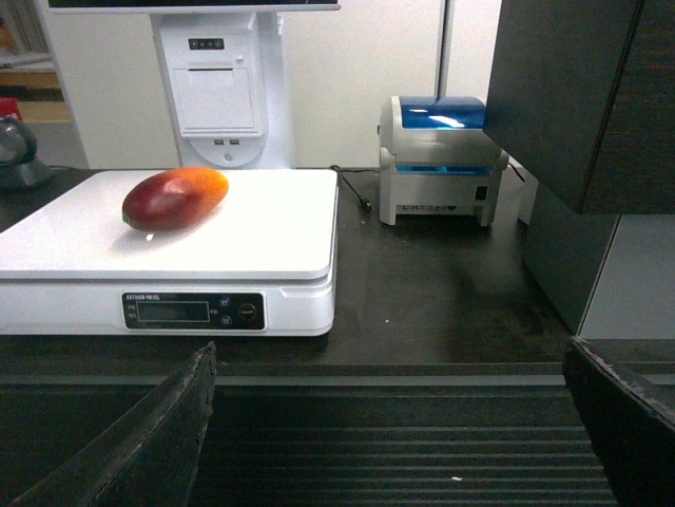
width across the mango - 6.1 cm
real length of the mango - 11.1 cm
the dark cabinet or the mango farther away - The mango
